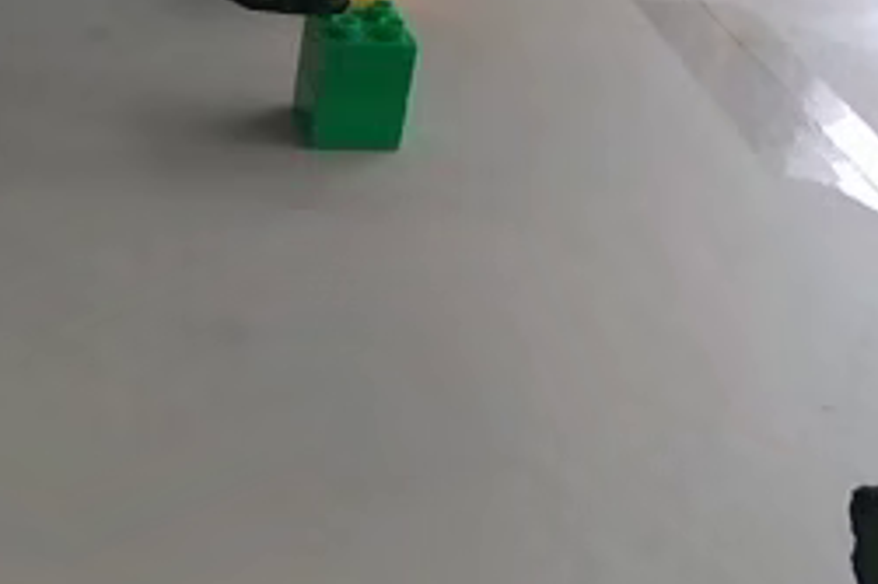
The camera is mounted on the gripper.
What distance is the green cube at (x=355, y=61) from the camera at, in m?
About 0.444 metres.
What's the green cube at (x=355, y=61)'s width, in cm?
Something like 3.7 centimetres.
